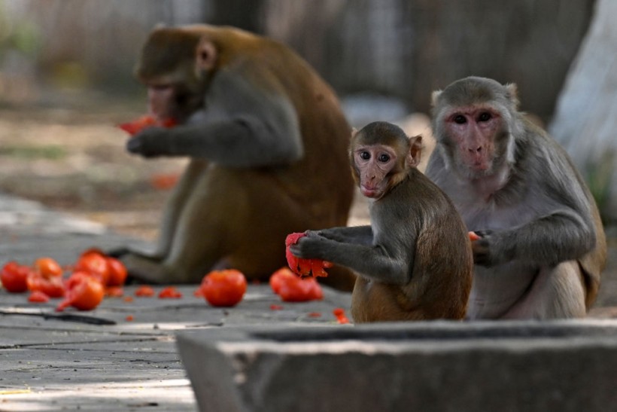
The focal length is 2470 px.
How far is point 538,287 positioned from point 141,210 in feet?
51.2

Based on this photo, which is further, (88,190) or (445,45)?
(445,45)

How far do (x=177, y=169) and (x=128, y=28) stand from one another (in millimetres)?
23660

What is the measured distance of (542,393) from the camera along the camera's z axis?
20.5 feet

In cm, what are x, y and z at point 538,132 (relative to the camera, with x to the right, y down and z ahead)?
(101, -32, 1087)

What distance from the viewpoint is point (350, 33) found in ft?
139

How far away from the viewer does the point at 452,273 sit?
9562mm

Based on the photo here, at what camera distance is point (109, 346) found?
11367mm

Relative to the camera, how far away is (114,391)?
334 inches

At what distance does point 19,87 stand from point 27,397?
4419 centimetres

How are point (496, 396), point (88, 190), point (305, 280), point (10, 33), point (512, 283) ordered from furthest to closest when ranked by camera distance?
1. point (10, 33)
2. point (88, 190)
3. point (305, 280)
4. point (512, 283)
5. point (496, 396)

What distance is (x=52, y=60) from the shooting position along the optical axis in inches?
2251

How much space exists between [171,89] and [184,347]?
9510 millimetres

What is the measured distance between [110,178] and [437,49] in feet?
26.6

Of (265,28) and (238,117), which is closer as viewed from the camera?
(238,117)

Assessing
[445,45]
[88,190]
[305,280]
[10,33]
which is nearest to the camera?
[305,280]

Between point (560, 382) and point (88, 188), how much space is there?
75.5ft

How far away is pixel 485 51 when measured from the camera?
37.4 metres

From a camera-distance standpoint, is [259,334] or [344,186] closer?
[259,334]

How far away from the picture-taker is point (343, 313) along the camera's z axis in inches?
520

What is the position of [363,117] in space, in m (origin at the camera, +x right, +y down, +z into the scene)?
(0.85, -1.37, 38.50)

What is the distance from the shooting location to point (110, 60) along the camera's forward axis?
5631 centimetres

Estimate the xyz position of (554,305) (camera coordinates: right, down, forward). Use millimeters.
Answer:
(1053, 426, 10602)
